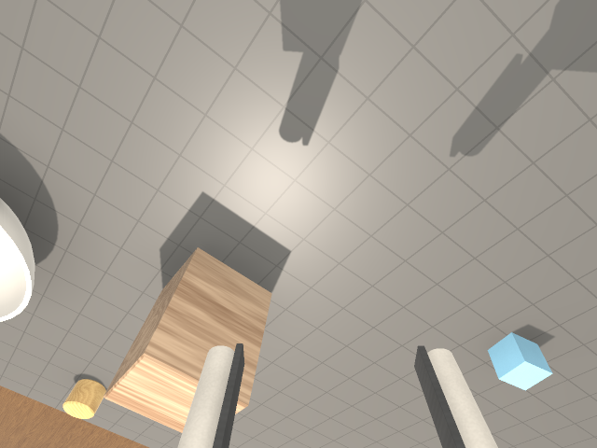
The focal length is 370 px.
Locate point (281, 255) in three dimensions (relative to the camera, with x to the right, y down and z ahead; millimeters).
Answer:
(-10, 18, 221)

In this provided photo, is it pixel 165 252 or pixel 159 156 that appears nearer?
pixel 159 156

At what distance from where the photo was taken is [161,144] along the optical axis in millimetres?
188

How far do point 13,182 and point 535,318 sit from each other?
0.317 meters

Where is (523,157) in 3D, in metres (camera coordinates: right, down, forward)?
(0.105, -0.031, 0.174)

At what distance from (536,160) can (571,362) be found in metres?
0.161

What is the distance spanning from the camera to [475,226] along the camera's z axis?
19.8 centimetres

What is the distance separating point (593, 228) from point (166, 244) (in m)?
0.233

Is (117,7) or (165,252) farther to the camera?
(165,252)

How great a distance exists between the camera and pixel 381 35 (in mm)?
151

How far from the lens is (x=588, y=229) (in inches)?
7.57

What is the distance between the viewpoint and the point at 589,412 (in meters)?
0.279

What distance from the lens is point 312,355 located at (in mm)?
271

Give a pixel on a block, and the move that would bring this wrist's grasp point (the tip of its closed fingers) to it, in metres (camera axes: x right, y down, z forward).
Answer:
(187, 337), offset (-0.064, 0.008, 0.046)

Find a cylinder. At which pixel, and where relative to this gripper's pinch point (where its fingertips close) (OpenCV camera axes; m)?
(84, 399), offset (-0.185, 0.095, 0.170)

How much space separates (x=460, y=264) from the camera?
0.698ft

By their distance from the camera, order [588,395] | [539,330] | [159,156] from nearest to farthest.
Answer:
[159,156], [539,330], [588,395]

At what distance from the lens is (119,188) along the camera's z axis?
20.5 centimetres

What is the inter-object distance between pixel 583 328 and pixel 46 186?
12.95 inches
